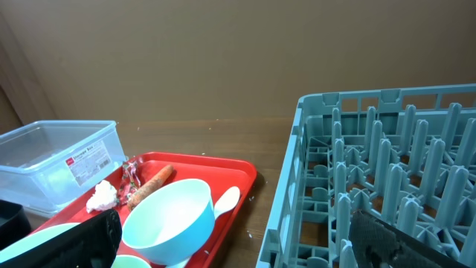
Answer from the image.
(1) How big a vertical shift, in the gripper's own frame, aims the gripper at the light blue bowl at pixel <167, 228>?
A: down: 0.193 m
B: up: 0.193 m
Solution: A
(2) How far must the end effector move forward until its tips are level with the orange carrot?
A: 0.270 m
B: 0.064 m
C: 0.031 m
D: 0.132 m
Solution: A
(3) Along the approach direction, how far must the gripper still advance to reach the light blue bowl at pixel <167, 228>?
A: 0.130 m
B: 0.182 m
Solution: B
